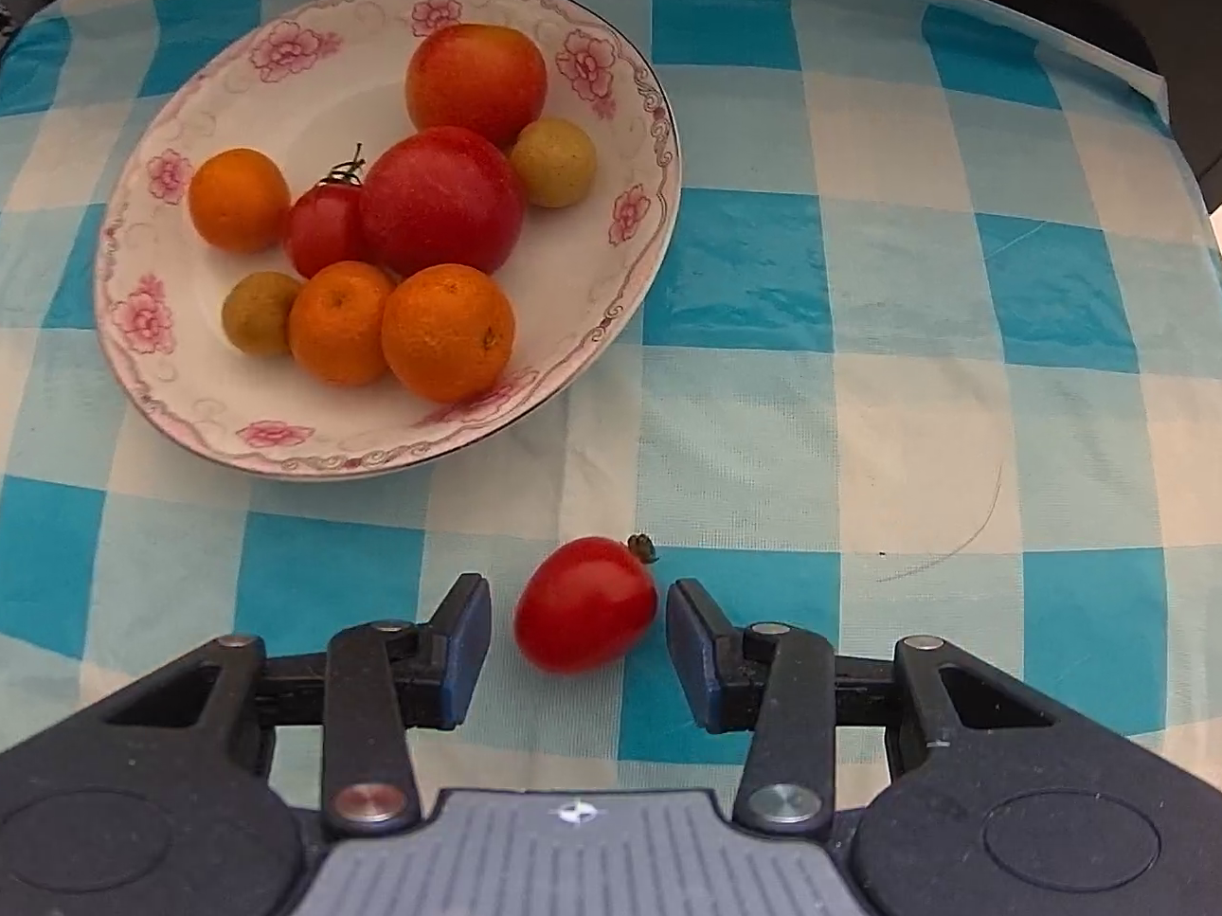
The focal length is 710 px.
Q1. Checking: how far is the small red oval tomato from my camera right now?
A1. 13.6 cm

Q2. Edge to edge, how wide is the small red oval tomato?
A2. 2.9 cm

